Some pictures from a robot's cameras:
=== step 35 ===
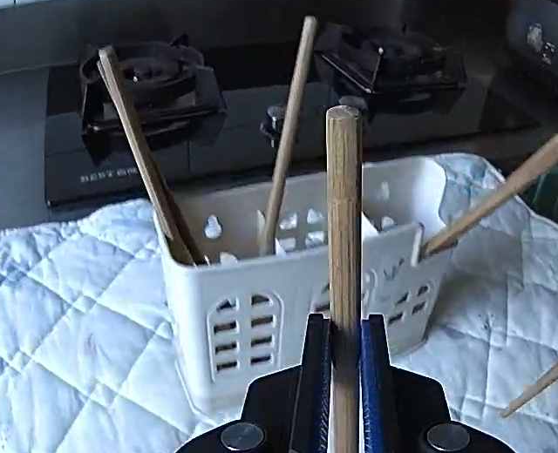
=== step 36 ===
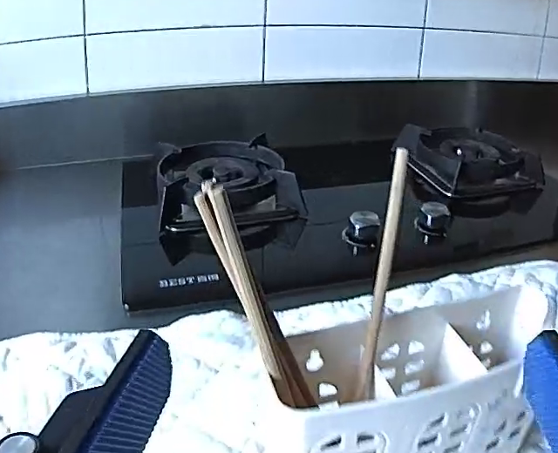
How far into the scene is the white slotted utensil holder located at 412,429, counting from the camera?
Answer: 27.9 cm
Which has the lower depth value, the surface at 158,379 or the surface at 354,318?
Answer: The surface at 158,379
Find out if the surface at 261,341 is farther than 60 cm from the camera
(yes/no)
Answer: No
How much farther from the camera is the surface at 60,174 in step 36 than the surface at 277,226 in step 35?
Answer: 54.3 cm
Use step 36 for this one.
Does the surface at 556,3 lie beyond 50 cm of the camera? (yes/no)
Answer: Yes
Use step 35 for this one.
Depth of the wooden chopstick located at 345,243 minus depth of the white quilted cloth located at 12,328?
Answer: -28.4 cm
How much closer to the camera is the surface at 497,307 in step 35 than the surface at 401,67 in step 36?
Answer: 59.1 cm
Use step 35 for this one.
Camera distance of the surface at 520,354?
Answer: 40.3 cm
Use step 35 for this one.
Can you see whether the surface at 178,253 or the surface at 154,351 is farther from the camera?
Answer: The surface at 154,351
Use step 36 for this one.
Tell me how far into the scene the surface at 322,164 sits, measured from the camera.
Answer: 93.6 cm
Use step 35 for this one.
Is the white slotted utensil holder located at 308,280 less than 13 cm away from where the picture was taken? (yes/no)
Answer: No
